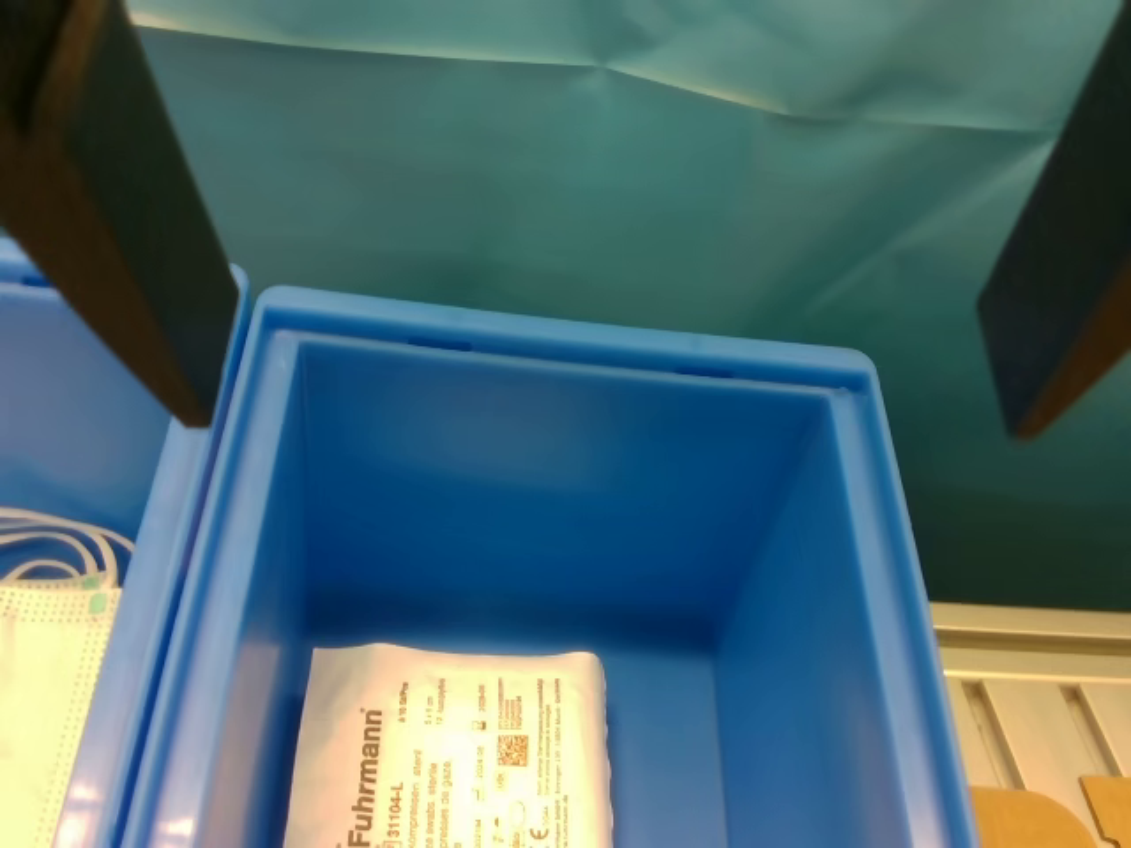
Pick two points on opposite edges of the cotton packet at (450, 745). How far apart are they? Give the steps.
Real size: about 8.0 cm
Edge pixels: (297, 745), (605, 745)
Size in pixels = 605 - 297 = 308 px
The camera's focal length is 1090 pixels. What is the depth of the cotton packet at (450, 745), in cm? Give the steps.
Depth = focal length * real size / size in pixels = 1090 * 8.0 / 308 = 28.3 cm
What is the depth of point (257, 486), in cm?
22.6
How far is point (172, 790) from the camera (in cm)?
18.8
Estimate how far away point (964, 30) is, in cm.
36.0
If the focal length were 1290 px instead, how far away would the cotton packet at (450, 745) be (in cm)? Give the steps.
Depth = focal length * real size / size in pixels = 1290 * 8.0 / 308 = 33.5 cm
